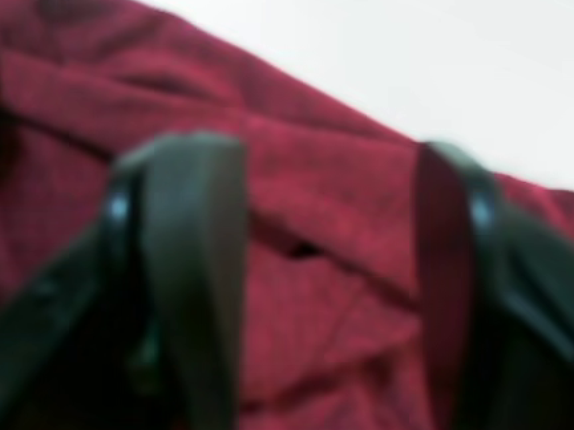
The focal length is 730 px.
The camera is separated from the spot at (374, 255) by 178 mm.
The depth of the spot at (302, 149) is 185 mm.
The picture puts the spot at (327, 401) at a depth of 180 mm.
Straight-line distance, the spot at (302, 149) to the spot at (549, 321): 114 mm.
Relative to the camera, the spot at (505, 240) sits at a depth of 87 mm.
